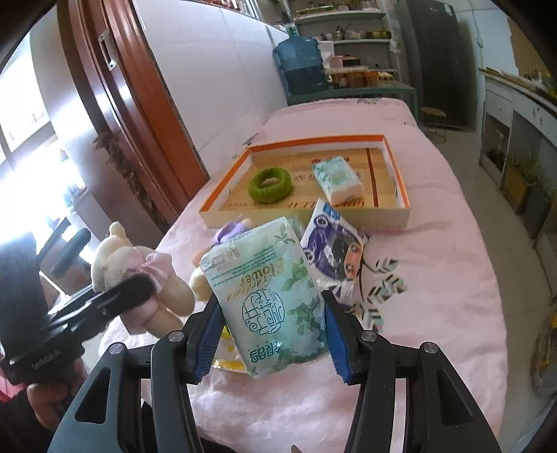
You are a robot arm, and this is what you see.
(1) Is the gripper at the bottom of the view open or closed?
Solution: The gripper is open, with its two fingers spread apart.
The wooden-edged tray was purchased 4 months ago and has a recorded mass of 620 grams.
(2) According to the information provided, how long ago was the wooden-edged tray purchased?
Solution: 4 months ago
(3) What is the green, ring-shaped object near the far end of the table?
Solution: It appears to be a roll of green tape.
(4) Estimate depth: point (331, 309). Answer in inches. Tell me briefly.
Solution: I'd say 3.8in.
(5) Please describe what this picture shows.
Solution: The picture shows black gripper fingers above a pale, marbled table surface holding several packets and other small items, with a shallow wooden-edged tray toward the far end and shelving in the background.
